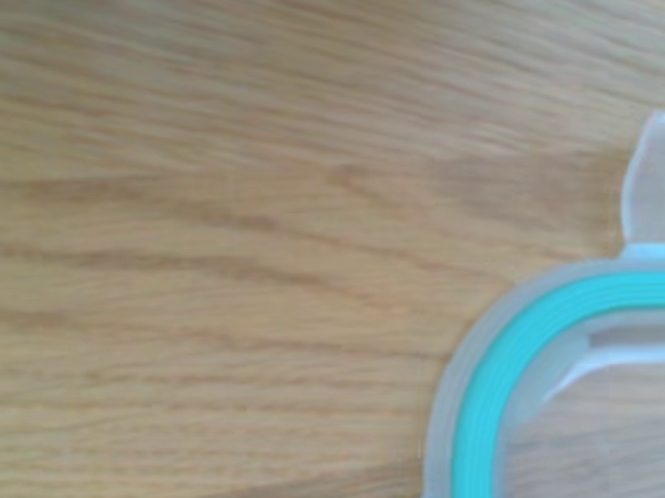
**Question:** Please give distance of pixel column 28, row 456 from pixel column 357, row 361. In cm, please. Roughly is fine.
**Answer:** Approx. 5 cm.

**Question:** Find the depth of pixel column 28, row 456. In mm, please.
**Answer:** Approx. 129 mm.

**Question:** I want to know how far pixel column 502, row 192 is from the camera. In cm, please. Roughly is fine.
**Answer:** Approx. 16 cm.

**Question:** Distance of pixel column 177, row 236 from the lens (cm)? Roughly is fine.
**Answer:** Approx. 14 cm.

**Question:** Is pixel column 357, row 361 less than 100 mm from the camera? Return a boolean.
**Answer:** False

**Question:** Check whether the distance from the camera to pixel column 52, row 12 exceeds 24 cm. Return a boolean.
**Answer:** False

